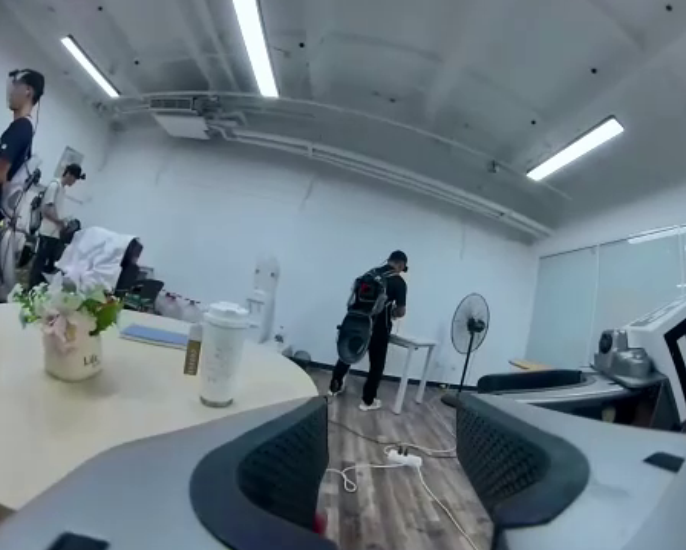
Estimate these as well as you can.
**Question:** what depth is the surface at (320, 290) at
Report lengths in centimeters. Answer in a sentence.
**Answer:** The surface at (320, 290) is at a depth of 324 cm.

**Question:** Find the distance between the surface at (328, 324) and the surface at (247, 109). Report lengths in centimeters. Answer in a sentence.
**Answer:** The estimated distance from the surface at (247, 109) to the surface at (328, 324) is 337 cm.

**Question:** what is distance of the surface at (597, 281) to the camera
Report lengths in centimeters. Answer in a sentence.
**Answer:** Looking through the camera, the surface at (597, 281) is about 188 cm away.

